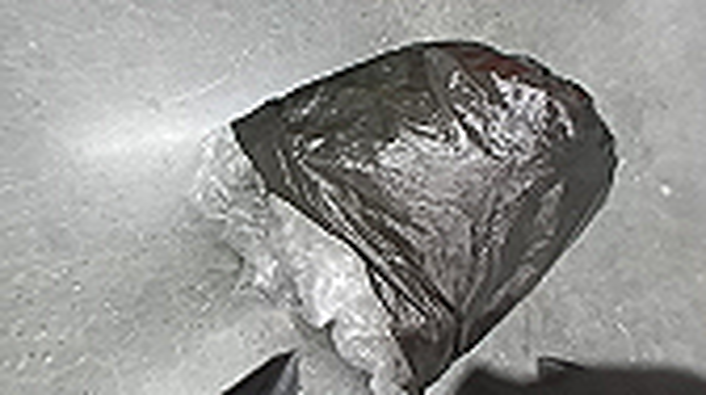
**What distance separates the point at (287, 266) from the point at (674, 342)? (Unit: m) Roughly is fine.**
0.73

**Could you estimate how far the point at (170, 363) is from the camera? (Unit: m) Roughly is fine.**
0.38

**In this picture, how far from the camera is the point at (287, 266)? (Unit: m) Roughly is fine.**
0.32

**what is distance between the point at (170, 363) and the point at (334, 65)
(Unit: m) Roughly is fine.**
0.39

